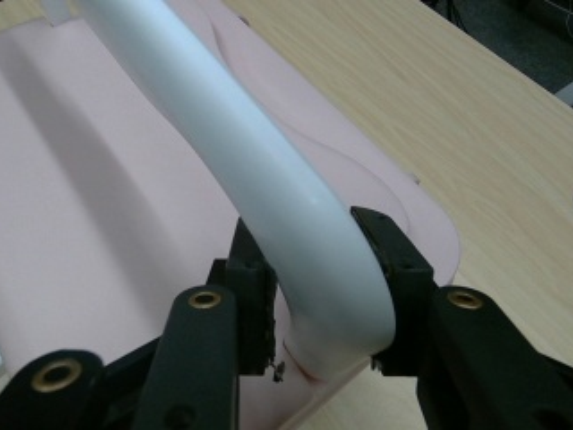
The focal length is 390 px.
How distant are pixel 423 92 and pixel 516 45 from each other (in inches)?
52.93

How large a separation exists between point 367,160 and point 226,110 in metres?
0.114

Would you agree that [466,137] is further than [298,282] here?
Yes

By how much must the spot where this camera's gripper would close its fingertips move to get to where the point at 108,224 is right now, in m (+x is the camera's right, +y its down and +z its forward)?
(-0.076, -0.003, 0.038)

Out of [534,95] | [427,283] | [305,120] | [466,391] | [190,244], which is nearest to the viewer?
[466,391]

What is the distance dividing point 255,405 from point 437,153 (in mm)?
312

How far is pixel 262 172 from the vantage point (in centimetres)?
7.2

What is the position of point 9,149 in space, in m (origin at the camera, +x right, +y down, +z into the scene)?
(-0.121, -0.029, 0.166)

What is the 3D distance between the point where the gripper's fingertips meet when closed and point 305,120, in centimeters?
8.7

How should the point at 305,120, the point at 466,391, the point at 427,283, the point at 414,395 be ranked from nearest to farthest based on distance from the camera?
the point at 466,391 → the point at 427,283 → the point at 305,120 → the point at 414,395

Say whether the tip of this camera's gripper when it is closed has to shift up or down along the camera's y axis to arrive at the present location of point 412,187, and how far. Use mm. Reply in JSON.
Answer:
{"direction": "up", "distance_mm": 19}

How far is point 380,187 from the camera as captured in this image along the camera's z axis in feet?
0.546

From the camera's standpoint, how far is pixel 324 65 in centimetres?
39.9

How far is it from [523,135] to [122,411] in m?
0.413

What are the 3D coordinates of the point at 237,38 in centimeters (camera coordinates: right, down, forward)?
(-2.6, -9.4, 20.6)

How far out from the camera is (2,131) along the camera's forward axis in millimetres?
170

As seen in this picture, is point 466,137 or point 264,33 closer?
point 466,137

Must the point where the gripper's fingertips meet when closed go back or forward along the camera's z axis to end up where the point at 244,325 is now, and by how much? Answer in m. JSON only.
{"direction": "back", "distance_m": 0.035}

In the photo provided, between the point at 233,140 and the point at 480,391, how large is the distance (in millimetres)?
56

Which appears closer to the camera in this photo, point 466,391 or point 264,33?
point 466,391

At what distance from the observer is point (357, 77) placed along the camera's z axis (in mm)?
394

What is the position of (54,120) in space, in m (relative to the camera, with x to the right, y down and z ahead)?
(-0.106, -0.043, 0.175)

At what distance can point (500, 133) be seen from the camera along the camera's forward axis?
1.217 feet

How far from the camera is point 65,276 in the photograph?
0.132 metres

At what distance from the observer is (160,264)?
141 millimetres

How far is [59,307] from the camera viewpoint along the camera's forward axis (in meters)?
0.124

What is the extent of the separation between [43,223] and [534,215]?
1.153 ft
